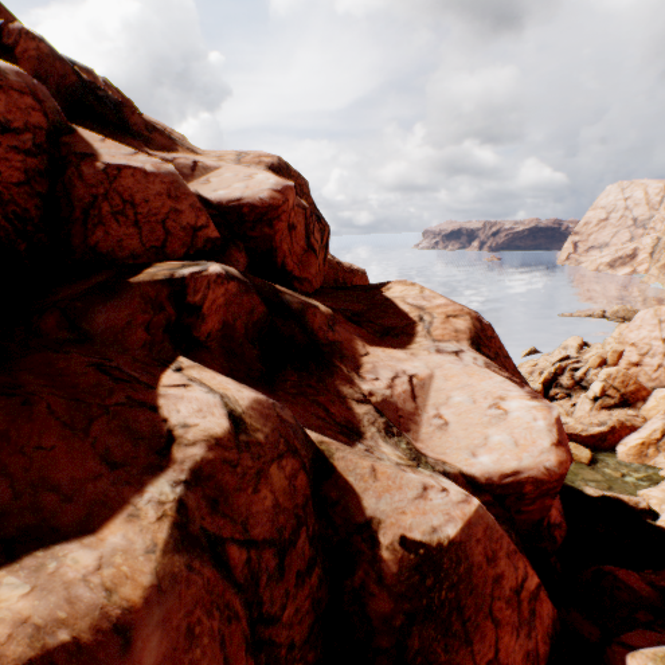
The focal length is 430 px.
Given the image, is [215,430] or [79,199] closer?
[215,430]

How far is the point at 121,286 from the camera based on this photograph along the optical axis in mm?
12311

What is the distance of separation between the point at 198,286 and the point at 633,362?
43102mm

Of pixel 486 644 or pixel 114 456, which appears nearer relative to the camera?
pixel 114 456

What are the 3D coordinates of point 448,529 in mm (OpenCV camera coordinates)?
(2695, 4647, 9783)

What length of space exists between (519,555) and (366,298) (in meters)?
15.0

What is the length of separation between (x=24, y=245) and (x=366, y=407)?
12590 mm

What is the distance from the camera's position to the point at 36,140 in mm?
15244

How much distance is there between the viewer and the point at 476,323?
21105mm

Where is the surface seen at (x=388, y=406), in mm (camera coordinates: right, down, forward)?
(1951, 2624, 14893)

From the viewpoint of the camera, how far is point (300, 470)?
9677mm

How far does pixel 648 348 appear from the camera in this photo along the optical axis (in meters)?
39.9

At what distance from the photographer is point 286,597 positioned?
797cm

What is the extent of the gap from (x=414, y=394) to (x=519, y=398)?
374 cm

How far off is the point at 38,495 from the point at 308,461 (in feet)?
18.2

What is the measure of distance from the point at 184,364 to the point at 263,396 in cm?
240

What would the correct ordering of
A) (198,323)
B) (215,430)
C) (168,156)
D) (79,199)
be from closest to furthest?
(215,430) → (198,323) → (79,199) → (168,156)

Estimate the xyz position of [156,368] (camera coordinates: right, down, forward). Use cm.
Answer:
(-435, 92, 1047)

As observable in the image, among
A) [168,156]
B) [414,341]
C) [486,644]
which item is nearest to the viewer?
[486,644]

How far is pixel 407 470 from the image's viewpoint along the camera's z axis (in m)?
11.3

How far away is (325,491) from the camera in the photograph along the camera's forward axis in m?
10.2

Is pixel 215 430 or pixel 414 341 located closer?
pixel 215 430

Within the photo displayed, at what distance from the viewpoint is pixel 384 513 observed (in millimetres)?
9968
